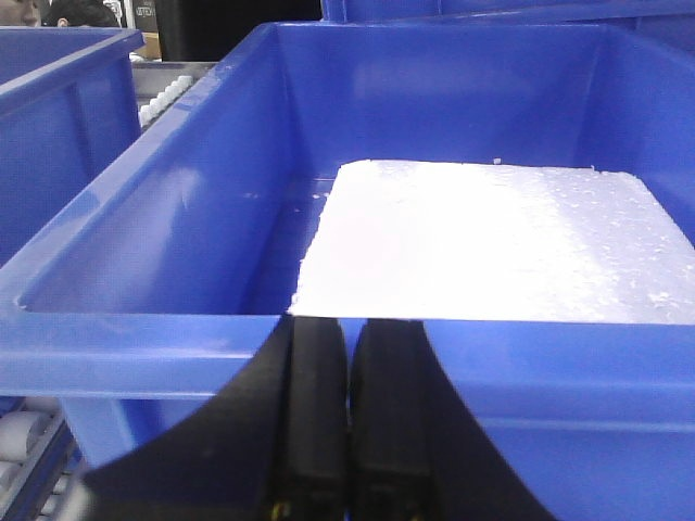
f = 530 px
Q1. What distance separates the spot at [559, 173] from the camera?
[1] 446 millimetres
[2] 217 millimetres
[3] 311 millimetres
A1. 1

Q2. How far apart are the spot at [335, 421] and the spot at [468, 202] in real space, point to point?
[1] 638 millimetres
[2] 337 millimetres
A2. 2

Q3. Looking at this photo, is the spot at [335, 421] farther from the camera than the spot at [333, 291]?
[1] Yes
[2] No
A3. 2

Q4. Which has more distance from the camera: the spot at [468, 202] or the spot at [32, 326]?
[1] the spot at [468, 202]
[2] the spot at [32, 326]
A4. 1

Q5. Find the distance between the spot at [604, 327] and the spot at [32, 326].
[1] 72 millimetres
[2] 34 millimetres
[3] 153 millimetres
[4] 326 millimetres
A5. 3

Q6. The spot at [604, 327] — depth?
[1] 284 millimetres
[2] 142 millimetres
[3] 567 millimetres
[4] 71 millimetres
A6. 2

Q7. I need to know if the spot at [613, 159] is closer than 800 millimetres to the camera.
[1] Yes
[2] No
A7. 1

